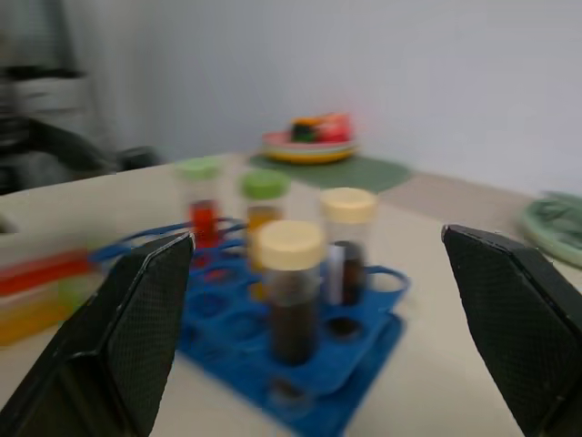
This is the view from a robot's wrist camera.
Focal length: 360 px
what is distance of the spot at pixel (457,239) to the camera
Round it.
Roughly 9cm
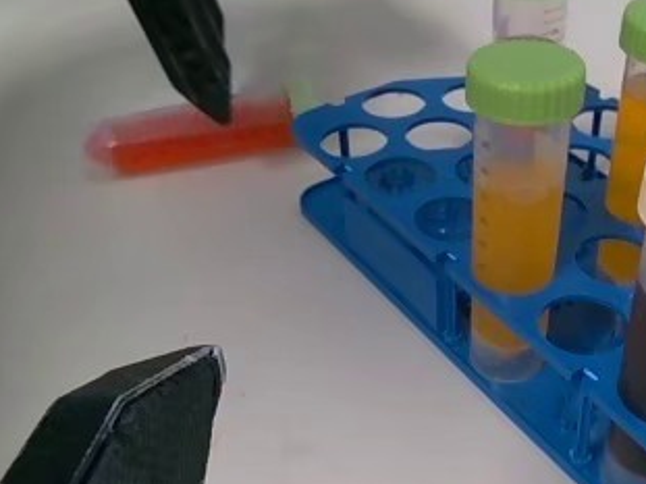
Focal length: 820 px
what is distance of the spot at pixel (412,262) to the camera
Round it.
Roughly 30cm
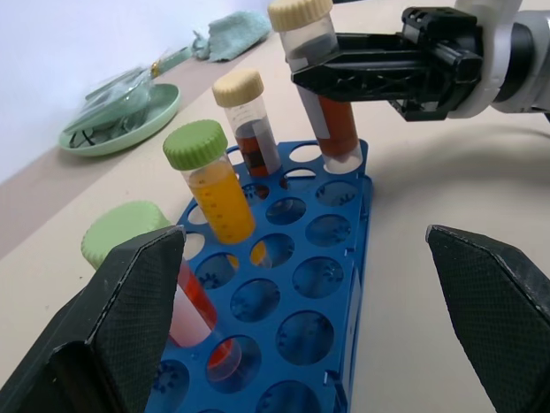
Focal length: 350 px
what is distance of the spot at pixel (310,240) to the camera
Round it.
Roughly 21cm
